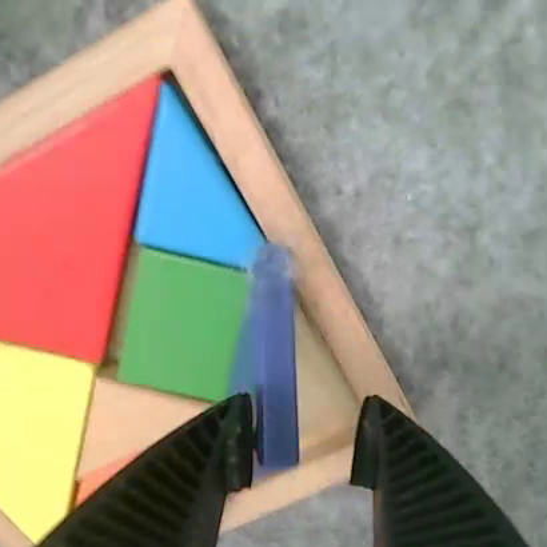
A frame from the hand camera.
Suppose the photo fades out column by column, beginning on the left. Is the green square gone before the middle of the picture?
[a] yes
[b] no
[a] yes
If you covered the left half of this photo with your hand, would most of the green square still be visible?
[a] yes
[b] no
[b] no
